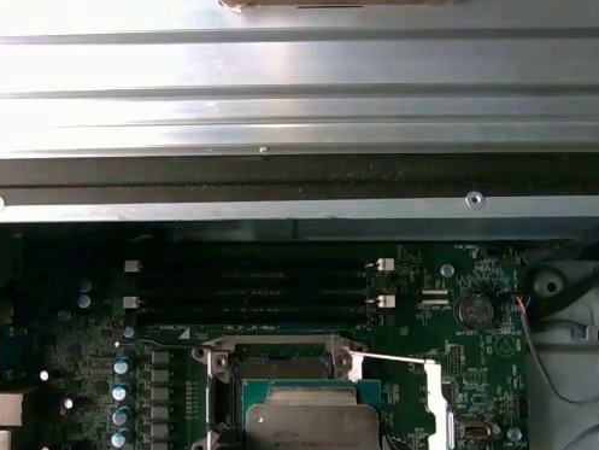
Question: How far does the camera sit from the surface at column 557, row 214, in cm? No need to be exact.
Answer: roughly 14 centimetres

Question: How far away does the surface at column 145, row 240 sit from the point where this was shot, in cm? No need to be exact.
Answer: roughly 28 centimetres

Question: Between the surface at column 563, row 60 and the surface at column 36, row 403, which is nearer the lens?
Answer: the surface at column 36, row 403

Question: Distance of the surface at column 514, row 317 from the lens, in cm? No need to be exact.
Answer: roughly 28 centimetres

